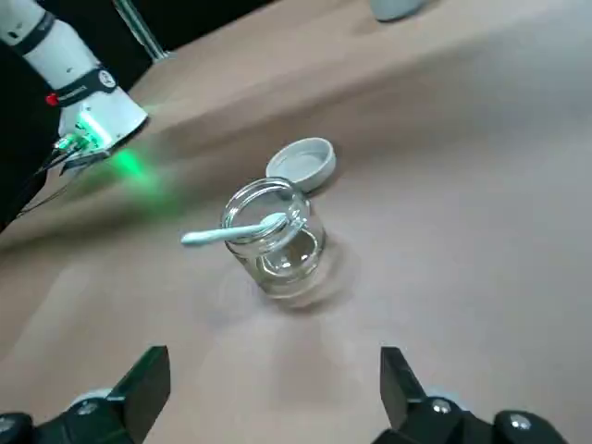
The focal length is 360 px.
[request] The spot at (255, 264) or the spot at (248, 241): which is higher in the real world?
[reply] the spot at (248, 241)
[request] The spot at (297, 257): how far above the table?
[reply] 2.8cm
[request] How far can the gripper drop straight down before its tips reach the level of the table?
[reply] 10.7cm
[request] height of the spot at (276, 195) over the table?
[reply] 6.3cm
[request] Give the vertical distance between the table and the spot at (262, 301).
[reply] 0.0cm
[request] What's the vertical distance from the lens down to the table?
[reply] 23.9cm
